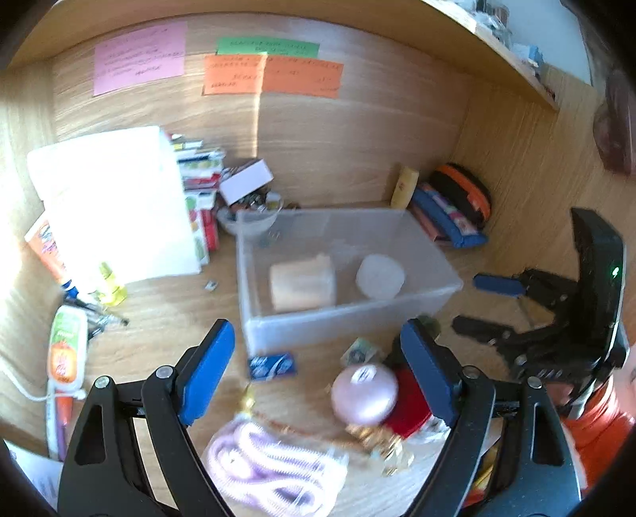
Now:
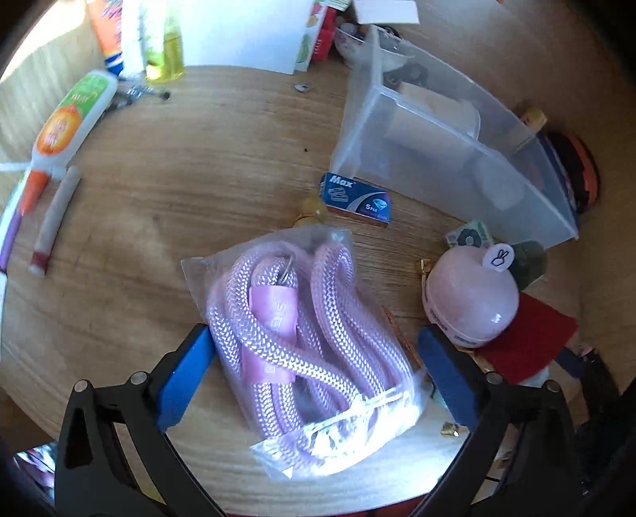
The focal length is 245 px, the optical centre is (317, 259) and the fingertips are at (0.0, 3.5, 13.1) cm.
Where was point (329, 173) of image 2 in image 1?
[249, 360]
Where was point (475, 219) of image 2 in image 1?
[358, 337]
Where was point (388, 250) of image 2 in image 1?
[303, 388]
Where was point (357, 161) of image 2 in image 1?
[263, 345]
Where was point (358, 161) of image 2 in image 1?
[262, 347]
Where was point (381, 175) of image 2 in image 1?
[281, 345]
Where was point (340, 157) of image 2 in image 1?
[251, 349]
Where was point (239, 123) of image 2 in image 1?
[182, 339]
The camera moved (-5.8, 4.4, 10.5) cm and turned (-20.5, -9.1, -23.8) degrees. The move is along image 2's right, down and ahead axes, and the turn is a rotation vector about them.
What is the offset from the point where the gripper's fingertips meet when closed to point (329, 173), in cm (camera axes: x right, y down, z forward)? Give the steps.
In image 1: (249, 360)
Lens distortion: too large to triangulate
Estimated depth: about 15.6 cm
Right of the camera: about 0.8 cm
Down from the camera: about -5.7 cm
Offset = (right, down, depth) - fingertips = (0.8, -5.7, 15.6) - (0.0, 3.5, 13.1) = (0.8, -9.2, 2.5) cm
If I closed now, would that point be between the fingertips? no
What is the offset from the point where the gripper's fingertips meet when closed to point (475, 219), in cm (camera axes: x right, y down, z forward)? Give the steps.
In image 1: (358, 337)
Lens distortion: too large to triangulate
Estimated depth: about 17.2 cm
Right of the camera: about 13.2 cm
Down from the camera: about -3.4 cm
Offset = (right, down, depth) - fingertips = (13.2, -3.4, 17.2) - (0.0, 3.5, 13.1) = (13.2, -6.9, 4.1) cm
If I closed now, would that point be between the fingertips? no
